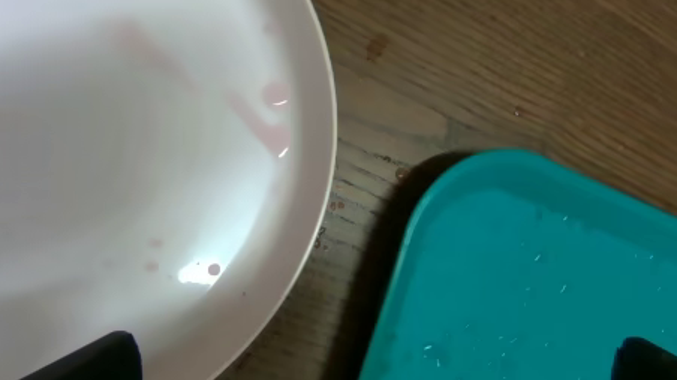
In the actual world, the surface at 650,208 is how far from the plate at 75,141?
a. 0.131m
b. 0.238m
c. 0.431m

b

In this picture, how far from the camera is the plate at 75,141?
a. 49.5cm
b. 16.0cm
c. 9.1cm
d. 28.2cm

b

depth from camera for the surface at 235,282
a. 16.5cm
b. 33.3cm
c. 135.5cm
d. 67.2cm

a

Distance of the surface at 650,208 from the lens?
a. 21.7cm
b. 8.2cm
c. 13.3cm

a

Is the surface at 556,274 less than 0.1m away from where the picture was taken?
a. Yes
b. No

b

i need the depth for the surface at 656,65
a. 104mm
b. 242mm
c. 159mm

b

